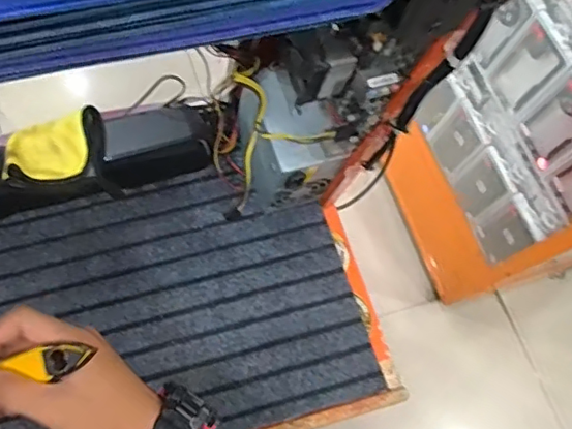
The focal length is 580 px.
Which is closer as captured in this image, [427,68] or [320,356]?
[427,68]

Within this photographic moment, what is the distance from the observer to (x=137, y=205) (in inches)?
31.35

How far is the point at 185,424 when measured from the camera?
39.3 cm

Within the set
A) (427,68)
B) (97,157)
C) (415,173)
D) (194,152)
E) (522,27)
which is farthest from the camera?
(415,173)

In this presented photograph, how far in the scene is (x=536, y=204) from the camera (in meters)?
1.202

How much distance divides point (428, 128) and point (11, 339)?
1215mm

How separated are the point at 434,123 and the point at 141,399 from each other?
1.169 m

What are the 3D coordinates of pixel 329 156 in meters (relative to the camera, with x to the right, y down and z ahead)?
(0.047, -0.068, 0.691)

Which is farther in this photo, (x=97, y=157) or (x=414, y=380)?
(x=414, y=380)

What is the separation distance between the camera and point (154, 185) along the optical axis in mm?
810

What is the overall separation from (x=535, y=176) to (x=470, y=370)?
2.105 ft

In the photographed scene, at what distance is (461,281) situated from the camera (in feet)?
5.096

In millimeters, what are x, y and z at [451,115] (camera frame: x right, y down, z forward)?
(359, -222, 1363)

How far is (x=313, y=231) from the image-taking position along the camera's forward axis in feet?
2.728

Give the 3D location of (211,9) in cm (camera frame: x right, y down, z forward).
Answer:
(-3.7, -9.9, 27.7)

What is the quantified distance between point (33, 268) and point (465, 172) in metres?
0.963

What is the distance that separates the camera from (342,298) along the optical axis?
2.660 feet

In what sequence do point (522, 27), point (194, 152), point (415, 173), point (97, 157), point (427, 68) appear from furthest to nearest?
point (415, 173)
point (522, 27)
point (194, 152)
point (97, 157)
point (427, 68)

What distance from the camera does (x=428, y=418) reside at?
1599mm

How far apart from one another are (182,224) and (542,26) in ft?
2.247

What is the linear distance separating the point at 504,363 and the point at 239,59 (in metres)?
1.210

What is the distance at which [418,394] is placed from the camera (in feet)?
5.247

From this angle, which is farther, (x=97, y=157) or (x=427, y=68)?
(x=97, y=157)
